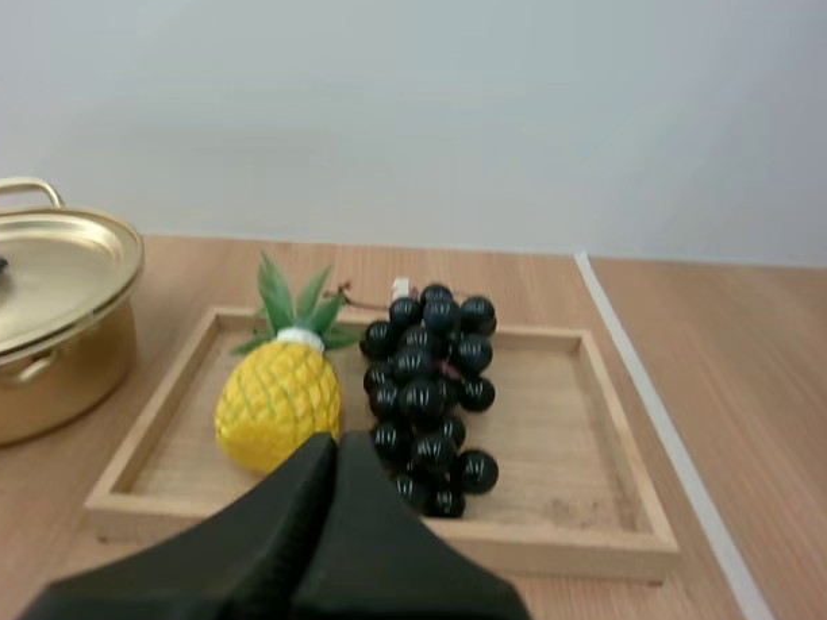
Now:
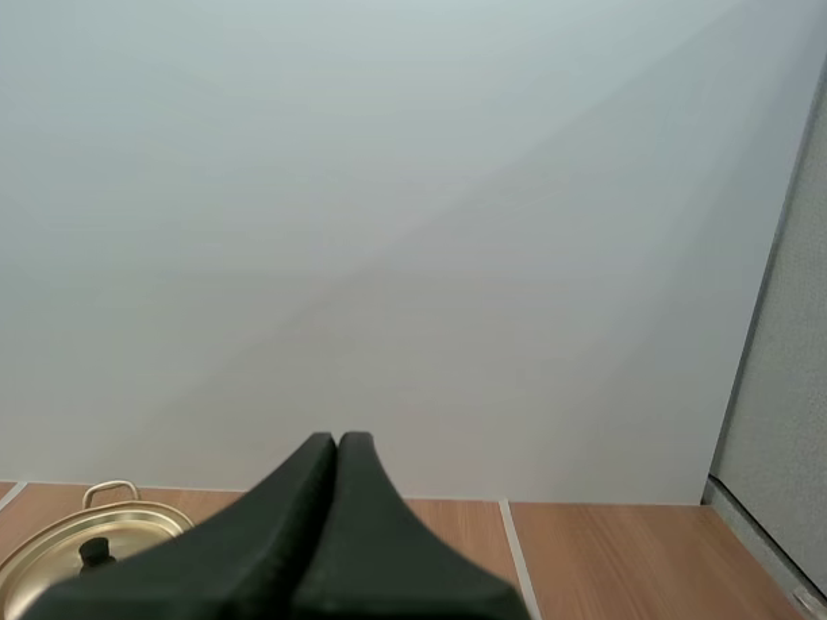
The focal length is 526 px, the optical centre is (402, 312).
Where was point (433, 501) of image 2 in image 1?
[483, 254]
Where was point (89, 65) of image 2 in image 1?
out of view
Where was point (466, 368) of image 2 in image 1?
[552, 31]
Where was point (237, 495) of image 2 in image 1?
[220, 240]
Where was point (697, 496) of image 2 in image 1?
out of view
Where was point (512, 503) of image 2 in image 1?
[592, 257]
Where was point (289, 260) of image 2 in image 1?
out of view
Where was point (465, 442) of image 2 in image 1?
[536, 163]
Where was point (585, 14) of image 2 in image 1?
out of view
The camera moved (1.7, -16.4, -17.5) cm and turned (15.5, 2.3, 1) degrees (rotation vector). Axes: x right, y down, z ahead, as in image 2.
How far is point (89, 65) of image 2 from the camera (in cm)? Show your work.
Same point in image 1: out of view, so can't triangulate
Estimated depth ≈ 48.6 cm
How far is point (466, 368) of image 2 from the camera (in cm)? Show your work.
Same point in image 1: (552, 31)
Lens distortion: small
Corrected for the turn = (552, 31) rotated by (-15.5, -2.3, -1) degrees = (513, 194)
Disparity in y = 194 − 368 = -174 px
Pixels from centre = 194 − 312 = -118 px
Depth = (focal length × move down − pixels from centre × move ahead) ÷ disparity = (526 × (-16.4) − (-118) × (-17.5)) ÷ (-174) = (-8626.4 − 2065) ÷ (-174) = -10691.4 ÷ (-174) = 61.4 cm
